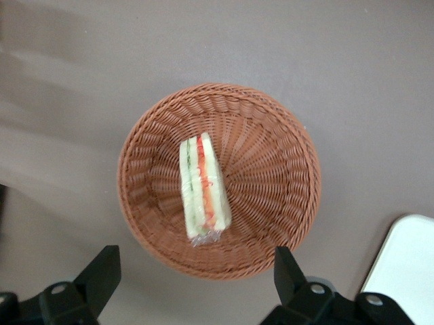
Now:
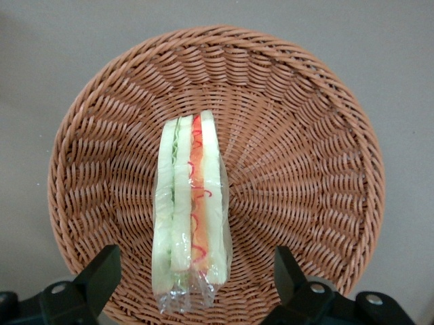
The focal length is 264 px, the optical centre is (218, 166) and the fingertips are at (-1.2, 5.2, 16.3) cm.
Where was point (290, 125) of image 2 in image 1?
[259, 132]
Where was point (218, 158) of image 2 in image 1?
[214, 162]
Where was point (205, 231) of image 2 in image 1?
[211, 204]
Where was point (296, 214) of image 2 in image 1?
[272, 188]
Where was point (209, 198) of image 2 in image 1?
[211, 186]
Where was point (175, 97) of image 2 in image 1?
[184, 125]
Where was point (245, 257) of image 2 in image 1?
[244, 220]
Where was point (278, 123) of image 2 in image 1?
[251, 132]
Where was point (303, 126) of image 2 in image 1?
[268, 131]
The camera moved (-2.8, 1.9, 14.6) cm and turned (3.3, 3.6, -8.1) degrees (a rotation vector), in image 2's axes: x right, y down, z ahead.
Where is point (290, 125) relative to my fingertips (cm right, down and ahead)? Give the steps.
Match in image 1: (259, 132)
Lens distortion: small
With the camera's turn undone = (259, 132) rotated by (-3.3, -3.6, 8.1) degrees = (245, 152)
Shift in x = 245 - 290 = -45 px
Pixels from centre = 245 - 218 = 27 px
Depth = (focal length × move right - pixels from centre × move ahead) / shift = (264 × (-2.8) - 27 × 14.6) / (-45) = (-739.2 - 394.2) / (-45) = -1133.4 / (-45) = 25.2 cm
Right of the camera = (x - centre x) × depth / focal length = (290 - 218) × 25.2 / 264 = 6.9 cm
Down from the camera = (y - centre y) × depth / focal length = (125 - 166) × 25.2 / 264 = -3.9 cm
From the fingertips = (right, down, depth) - fingertips = (6.9, -3.9, 25.2) - (-1.2, 5.2, 16.3) = (8.1, -9.1, 8.9) cm
Between the fingers? no
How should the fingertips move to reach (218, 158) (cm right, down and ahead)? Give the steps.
Match in image 1: (214, 162)
Lens distortion: small
With the camera's turn undone = (214, 162) rotated by (-3.3, -3.6, 8.1) degrees = (197, 175)
Shift in x = 197 - 218 = -21 px
Pixels from centre = 197 - 218 = -21 px
Depth = (focal length × move right - pixels from centre × move ahead) / shift = (264 × (-2.8) - (-21) × 14.6) / (-21) = (-739.2 - (-306.6)) / (-21) = -432.6 / (-21) = 20.6 cm
Right of the camera = (x - centre x) × depth / focal length = (218 - 218) × 20.6 / 264 = 0.0 cm
Down from the camera = (y - centre y) × depth / focal length = (158 - 166) × 20.6 / 264 = -0.6 cm
From the fingertips = (right, down, depth) - fingertips = (0.0, -0.6, 20.6) - (-1.2, 5.2, 16.3) = (1.2, -5.8, 4.3) cm
Between the fingers? no
